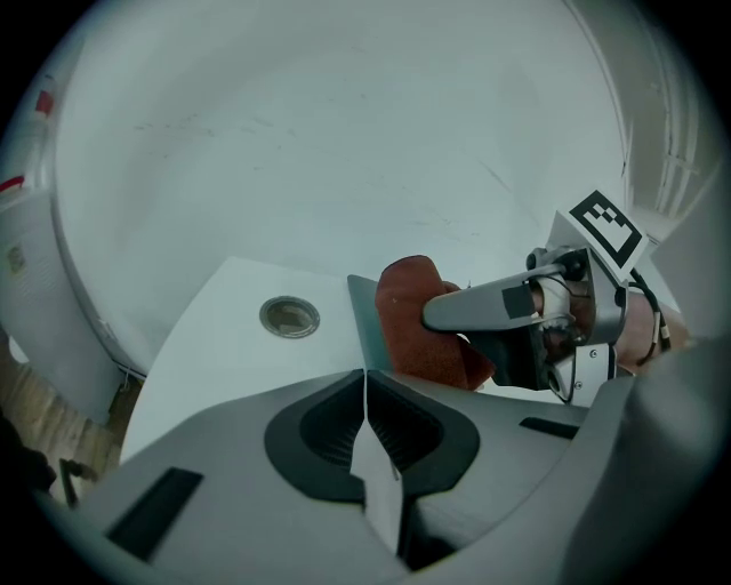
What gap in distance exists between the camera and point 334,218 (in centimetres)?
27.0

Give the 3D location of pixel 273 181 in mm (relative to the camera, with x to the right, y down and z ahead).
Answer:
(-141, -168, 216)

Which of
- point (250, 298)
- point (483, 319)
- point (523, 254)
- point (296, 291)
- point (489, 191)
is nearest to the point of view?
point (483, 319)

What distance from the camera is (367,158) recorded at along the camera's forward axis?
0.230 m

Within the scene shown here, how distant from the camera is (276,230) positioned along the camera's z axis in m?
0.255

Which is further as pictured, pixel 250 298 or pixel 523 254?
pixel 523 254

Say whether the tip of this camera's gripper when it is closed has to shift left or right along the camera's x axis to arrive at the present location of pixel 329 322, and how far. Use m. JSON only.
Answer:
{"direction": "left", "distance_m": 0.054}

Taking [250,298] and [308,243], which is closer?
[250,298]

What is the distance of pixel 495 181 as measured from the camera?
28.8 cm

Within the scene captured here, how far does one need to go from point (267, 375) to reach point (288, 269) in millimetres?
185

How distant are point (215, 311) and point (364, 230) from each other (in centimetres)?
25.0

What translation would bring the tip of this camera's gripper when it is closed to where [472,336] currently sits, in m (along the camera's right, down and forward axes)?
(0.076, -0.018, 0.013)

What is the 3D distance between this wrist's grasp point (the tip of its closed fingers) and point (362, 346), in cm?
7.9

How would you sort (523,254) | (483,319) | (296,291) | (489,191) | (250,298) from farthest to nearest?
1. (523,254)
2. (489,191)
3. (296,291)
4. (250,298)
5. (483,319)

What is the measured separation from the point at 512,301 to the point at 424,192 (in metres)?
0.264

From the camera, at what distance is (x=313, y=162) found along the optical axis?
217 mm

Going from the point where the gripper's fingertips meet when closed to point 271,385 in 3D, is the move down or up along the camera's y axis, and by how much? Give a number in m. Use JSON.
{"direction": "down", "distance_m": 0.024}

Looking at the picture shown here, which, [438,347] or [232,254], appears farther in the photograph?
[232,254]

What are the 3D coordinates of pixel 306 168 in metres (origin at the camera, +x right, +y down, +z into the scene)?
(-0.090, -0.186, 0.220)

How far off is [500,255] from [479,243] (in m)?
0.109

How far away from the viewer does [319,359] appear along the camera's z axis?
16.2 cm

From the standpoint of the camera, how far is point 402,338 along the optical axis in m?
0.136

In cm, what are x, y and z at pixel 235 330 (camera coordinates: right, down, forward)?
(-13.0, 3.9, 14.6)

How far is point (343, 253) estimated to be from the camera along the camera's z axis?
30.5 cm

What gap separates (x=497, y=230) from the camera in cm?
35.8

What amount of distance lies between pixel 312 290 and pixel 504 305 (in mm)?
229

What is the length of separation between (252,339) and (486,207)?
47.8 cm
